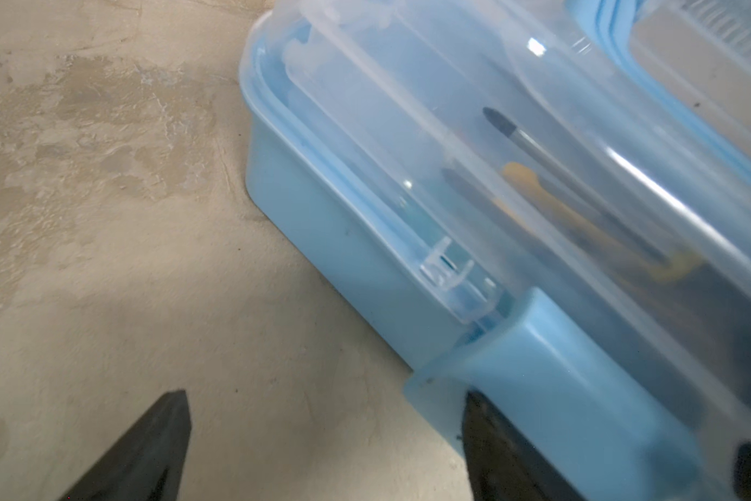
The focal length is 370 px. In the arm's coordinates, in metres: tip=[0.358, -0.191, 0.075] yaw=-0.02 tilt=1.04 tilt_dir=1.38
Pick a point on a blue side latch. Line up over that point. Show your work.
Blue side latch: at (554, 369)
Spot straight below the gripper: (278, 427)
Gap right in the picture ≈ 0.047 m
Gap up in the picture ≈ 0.007 m
Picture right, in the arm's axes = (cos(yaw), sin(yaw)) = (cos(-0.02), sin(-0.02)) = (1.000, -0.020)
Picture up, in the arm's axes = (-sin(yaw), cos(yaw)) = (0.020, 1.000)
Move = gap right × picture right + gap up × picture up = 0.047 × (1.000, -0.020) + 0.007 × (0.020, 1.000) = (0.047, 0.006) m
New position = tip + move = (0.358, -0.191) + (0.047, 0.006) = (0.405, -0.185) m
Length of the move = √(0.047² + 0.006²) = 0.047 m
Already lined up (within 0.02 m)? 0.047 ≥ 0.02, so no
